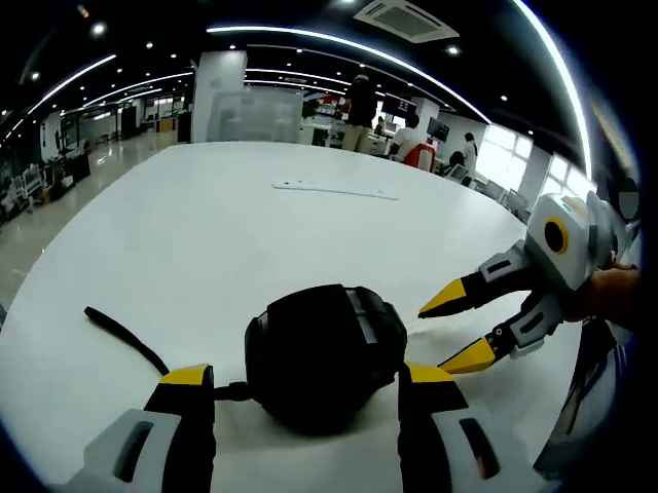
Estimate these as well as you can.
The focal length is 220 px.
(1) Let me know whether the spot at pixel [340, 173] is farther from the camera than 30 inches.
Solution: no
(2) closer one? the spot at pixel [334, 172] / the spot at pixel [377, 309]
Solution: the spot at pixel [377, 309]
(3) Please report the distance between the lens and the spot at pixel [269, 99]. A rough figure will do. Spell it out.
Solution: thirty-four inches
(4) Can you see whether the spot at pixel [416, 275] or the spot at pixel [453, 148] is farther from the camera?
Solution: the spot at pixel [453, 148]
